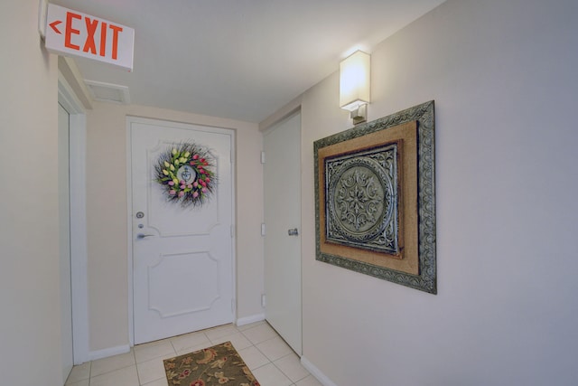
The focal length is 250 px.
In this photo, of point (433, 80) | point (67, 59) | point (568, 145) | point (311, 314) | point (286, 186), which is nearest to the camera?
point (568, 145)

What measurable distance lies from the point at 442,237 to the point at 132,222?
236 cm

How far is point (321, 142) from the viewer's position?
173 centimetres

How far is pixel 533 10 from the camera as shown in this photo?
0.84 meters

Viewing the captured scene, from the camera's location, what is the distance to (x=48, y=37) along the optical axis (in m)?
0.98

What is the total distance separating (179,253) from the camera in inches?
93.7

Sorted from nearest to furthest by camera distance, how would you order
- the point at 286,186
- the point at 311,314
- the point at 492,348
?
the point at 492,348
the point at 311,314
the point at 286,186

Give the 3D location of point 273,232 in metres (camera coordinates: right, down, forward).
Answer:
(-0.16, 0.40, 2.50)

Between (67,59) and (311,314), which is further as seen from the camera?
(311,314)

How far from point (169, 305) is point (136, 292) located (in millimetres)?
314

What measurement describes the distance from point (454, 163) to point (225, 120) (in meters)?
2.13

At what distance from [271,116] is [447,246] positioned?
1.90m

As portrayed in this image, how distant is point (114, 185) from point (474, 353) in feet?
8.42

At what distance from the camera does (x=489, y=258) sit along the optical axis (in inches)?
36.8

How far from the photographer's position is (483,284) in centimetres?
95

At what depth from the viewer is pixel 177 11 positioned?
3.65 feet

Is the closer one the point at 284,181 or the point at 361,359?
the point at 361,359

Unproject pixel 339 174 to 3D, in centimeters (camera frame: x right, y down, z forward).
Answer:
(32, -11, 156)

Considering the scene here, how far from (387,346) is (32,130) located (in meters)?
1.85

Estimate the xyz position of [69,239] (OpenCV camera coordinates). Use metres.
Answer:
(-1.69, 0.36, 1.91)

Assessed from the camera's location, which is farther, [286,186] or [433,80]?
[286,186]

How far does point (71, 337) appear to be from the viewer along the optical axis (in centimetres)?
192

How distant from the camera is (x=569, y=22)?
769 mm
